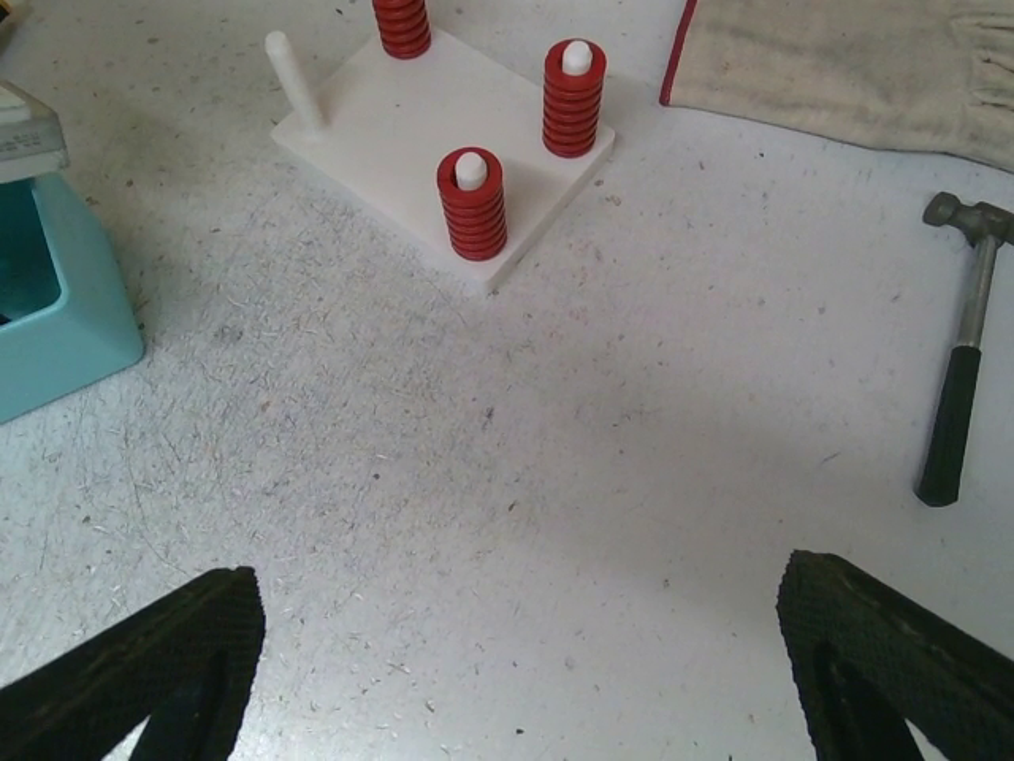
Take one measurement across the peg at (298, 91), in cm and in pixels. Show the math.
Actual span ≈ 5.9 cm
Edges: (271, 34), (320, 135)
Span in pixels = sqrt((320 - 271)^2 + (135 - 34)^2) = 112 px
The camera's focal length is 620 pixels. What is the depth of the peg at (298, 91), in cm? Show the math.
Depth = focal length * actual span / span in pixels = 620 * 5.9 / 112 = 32.7 cm
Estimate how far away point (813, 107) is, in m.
0.344
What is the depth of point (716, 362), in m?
0.311
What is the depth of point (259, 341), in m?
0.319
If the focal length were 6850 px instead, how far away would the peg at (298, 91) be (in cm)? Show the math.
Depth = focal length * actual span / span in pixels = 6850 * 5.9 / 112 = 360.8 cm
